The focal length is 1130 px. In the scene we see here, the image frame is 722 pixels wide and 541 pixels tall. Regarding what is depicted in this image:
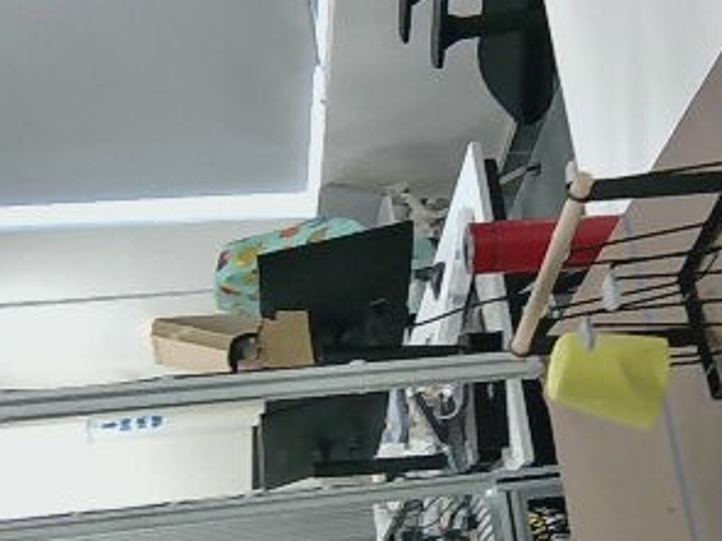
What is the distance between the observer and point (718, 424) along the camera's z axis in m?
0.969

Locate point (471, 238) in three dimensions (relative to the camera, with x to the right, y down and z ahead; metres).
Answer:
(0.136, -0.039, 1.394)

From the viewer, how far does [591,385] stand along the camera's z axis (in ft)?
2.865

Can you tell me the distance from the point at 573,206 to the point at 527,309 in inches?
5.85

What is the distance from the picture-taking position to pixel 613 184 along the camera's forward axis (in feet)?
2.561

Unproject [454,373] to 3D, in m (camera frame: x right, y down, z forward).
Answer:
(0.125, 0.138, 1.510)

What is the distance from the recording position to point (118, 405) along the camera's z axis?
1477 millimetres

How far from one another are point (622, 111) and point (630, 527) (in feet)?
1.784

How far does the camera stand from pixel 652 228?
1.104m

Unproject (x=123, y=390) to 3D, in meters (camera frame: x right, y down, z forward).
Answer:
(-0.301, 0.154, 1.480)

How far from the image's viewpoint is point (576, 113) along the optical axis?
1647mm

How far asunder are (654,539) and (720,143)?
44.4 cm

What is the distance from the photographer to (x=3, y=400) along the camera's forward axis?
1.450 meters

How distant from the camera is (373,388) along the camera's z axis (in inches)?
59.46

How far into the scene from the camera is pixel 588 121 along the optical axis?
1.598 m
